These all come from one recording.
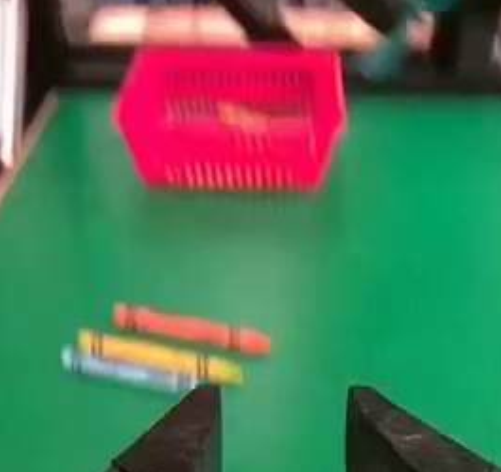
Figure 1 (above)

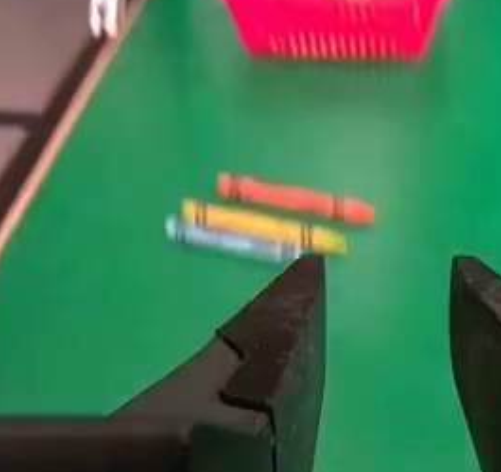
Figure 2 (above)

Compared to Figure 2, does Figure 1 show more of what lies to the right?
yes

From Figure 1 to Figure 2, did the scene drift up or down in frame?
up

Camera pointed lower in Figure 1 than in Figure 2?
no

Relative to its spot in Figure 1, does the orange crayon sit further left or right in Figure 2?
right

